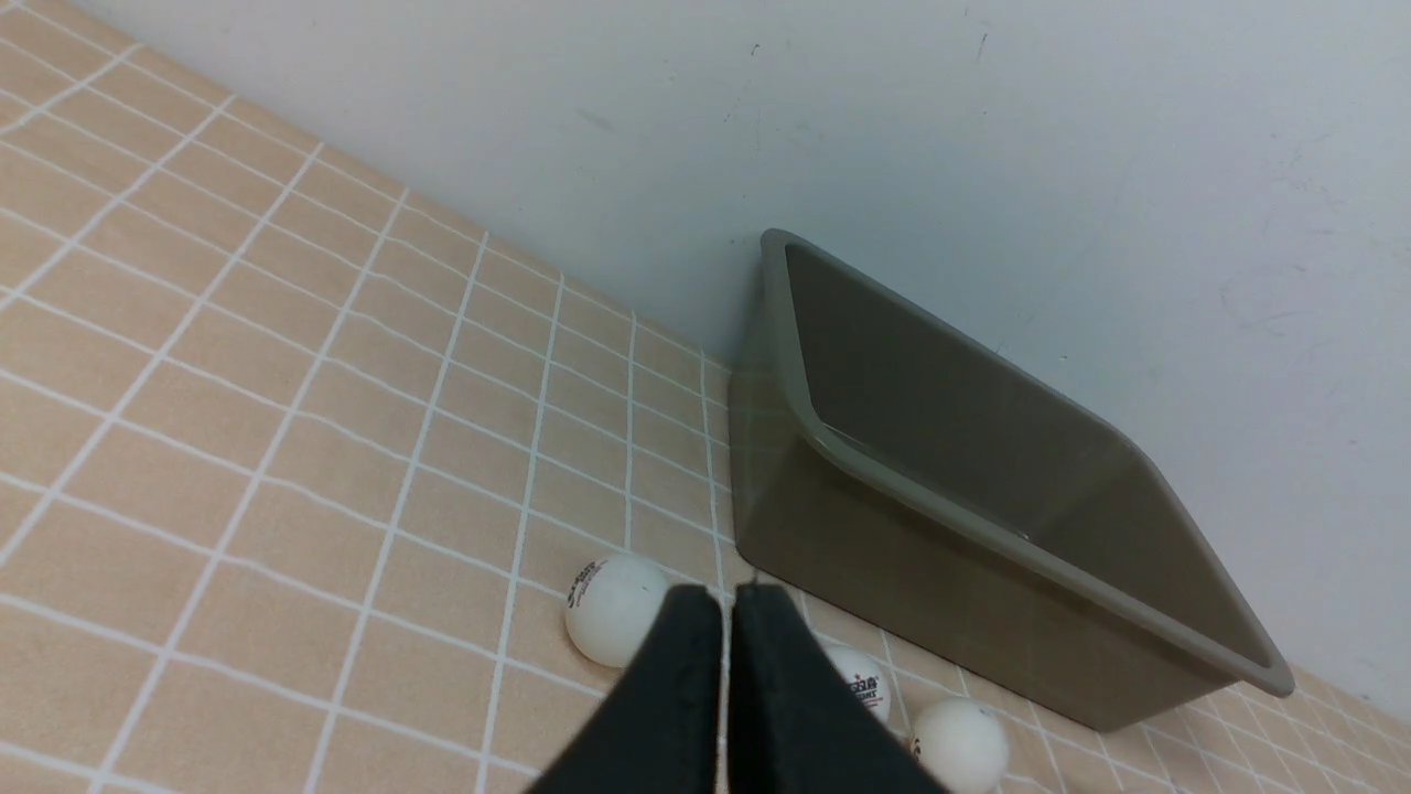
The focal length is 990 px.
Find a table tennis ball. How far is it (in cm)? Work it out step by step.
Location: (620, 586)
Edges: (586, 655), (636, 556)
Size in the image = √((636 - 586)² + (655 - 556)²) = 111 px
Real size ≈ 3.9 cm
Depth = focal length · real size / size in the image = 990 · 3.9 / 111 = 34.8 cm
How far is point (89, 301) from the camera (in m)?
0.358
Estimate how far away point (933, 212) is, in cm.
58.0
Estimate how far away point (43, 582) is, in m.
0.272
